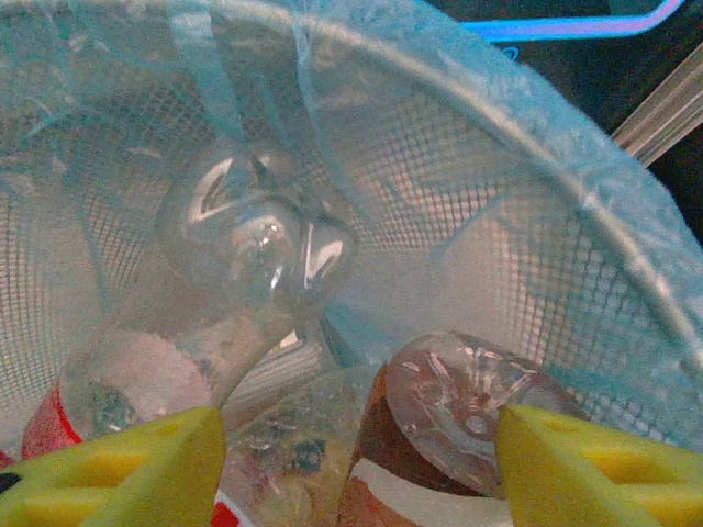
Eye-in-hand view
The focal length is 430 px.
* **Vertical TCP aim correction toward the red Coca-Cola label at pixel (49, 430) (wrist cam):** Down
* **fingertips to the bottle at pixel (199, 296) along approach axis:** 6 centimeters
* **the bottle at pixel (199, 296) lateral side relative to the gripper:** Left
* **lateral correction for the red Coca-Cola label at pixel (49, 430):** Left
